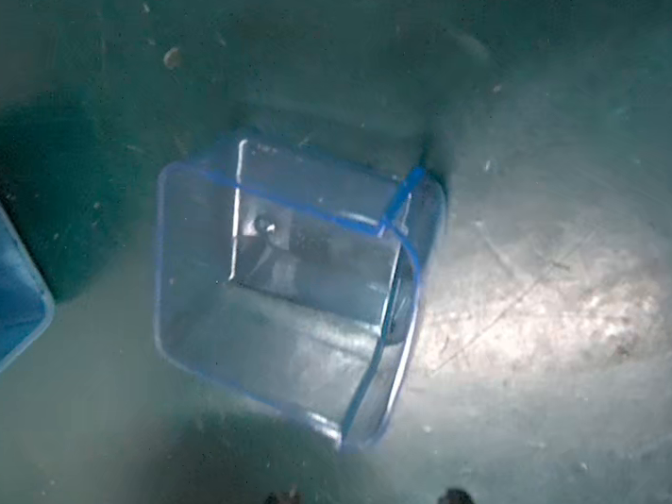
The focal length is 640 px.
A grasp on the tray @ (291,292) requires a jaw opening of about three inches.
